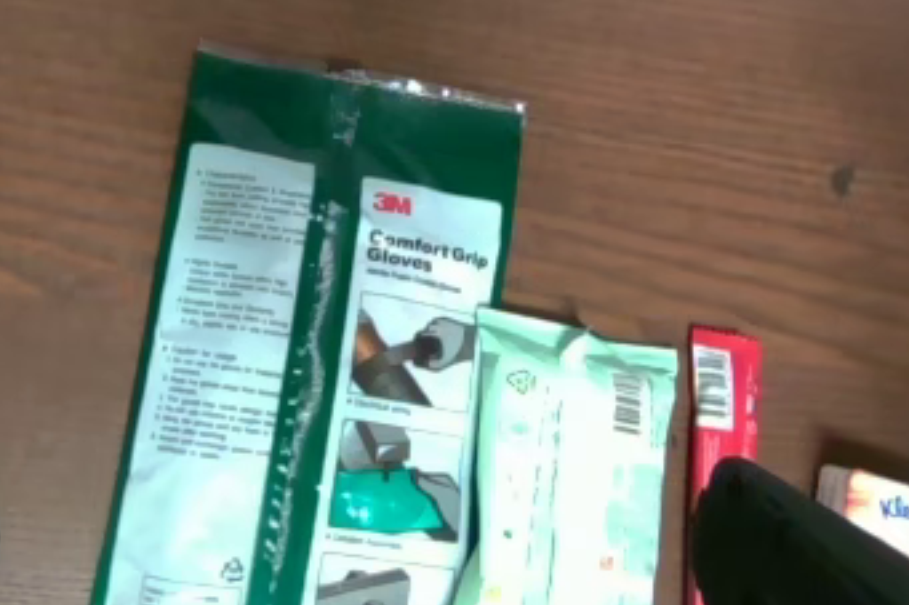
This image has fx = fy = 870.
> Compute the distance along the gripper's forward axis from the finger tips to the red packet seen at [723, 353]. [meters] Number only.
0.221
> In this wrist-cam shot, is the red packet seen at [723, 353] on the left or the right side of the fingers?
right
